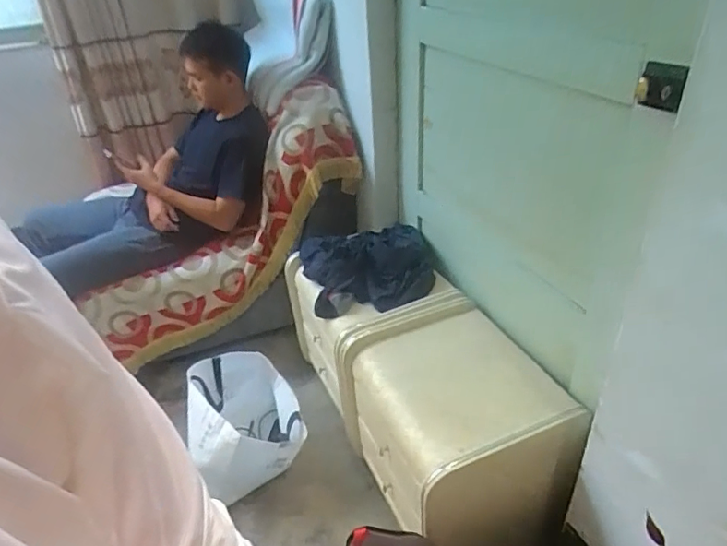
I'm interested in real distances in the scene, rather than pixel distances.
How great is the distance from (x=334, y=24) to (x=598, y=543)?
1611 millimetres

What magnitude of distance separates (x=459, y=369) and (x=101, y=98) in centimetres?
167.5

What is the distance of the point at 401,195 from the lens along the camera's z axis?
1657mm

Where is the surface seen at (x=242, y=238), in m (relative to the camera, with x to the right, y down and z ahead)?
(-0.408, -0.116, 1.751)

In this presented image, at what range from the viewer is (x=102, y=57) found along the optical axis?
1.913 meters

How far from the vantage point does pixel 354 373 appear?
1306mm

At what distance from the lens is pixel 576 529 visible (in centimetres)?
105.2

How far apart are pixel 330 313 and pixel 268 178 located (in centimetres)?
51.4

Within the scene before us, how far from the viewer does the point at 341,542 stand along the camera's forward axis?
138.4 centimetres

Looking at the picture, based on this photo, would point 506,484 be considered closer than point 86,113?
Yes

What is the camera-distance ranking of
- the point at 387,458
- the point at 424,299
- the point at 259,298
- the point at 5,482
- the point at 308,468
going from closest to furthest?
the point at 5,482 → the point at 387,458 → the point at 424,299 → the point at 308,468 → the point at 259,298

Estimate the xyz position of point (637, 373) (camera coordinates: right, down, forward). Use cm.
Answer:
(44.6, 16.5, 84.9)

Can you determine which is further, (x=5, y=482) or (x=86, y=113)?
(x=86, y=113)

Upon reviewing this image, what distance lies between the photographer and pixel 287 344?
1.967 m

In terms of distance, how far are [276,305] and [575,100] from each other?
1.268m

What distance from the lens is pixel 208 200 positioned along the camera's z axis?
1714 mm

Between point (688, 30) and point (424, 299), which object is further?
point (424, 299)

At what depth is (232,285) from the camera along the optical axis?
5.846ft

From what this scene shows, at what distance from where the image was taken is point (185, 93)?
2055mm

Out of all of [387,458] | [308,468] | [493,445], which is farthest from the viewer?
[308,468]

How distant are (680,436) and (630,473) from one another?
13.7cm

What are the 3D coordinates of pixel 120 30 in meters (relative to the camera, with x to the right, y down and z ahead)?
(-0.867, -0.864, 1.859)

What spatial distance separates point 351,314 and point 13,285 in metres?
1.284
